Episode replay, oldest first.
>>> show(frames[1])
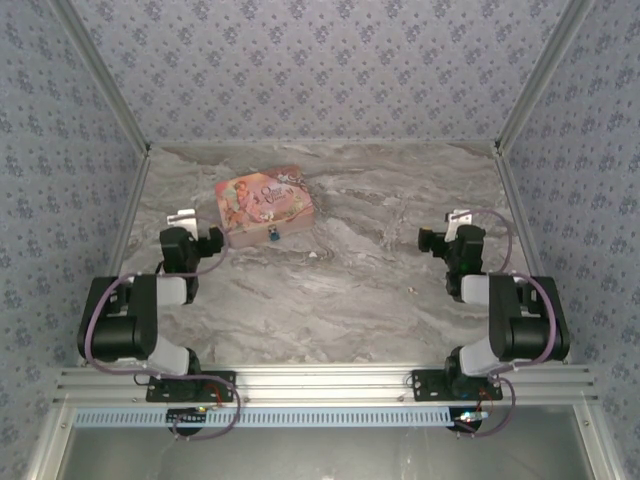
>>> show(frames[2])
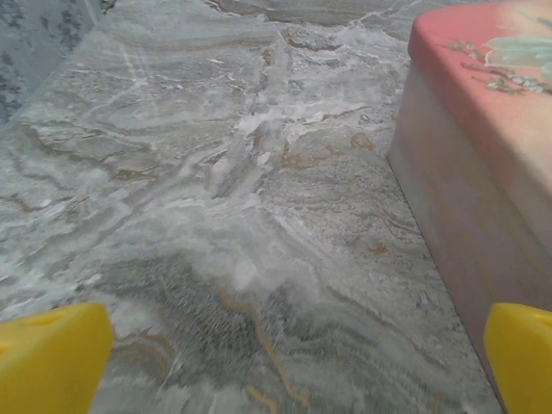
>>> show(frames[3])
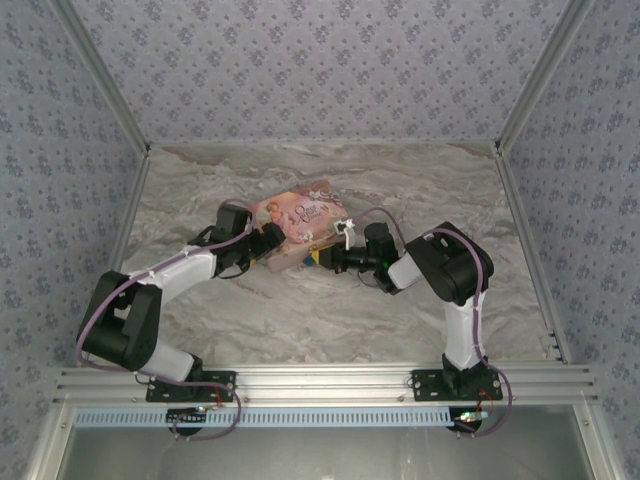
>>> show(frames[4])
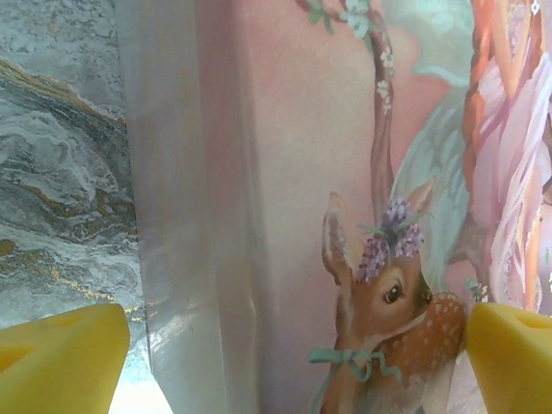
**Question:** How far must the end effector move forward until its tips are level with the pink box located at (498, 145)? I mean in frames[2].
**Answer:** The approach-axis offset between the TCP and the pink box located at (498, 145) is 4.0 centimeters.

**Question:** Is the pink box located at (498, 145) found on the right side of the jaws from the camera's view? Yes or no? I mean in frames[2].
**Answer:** yes

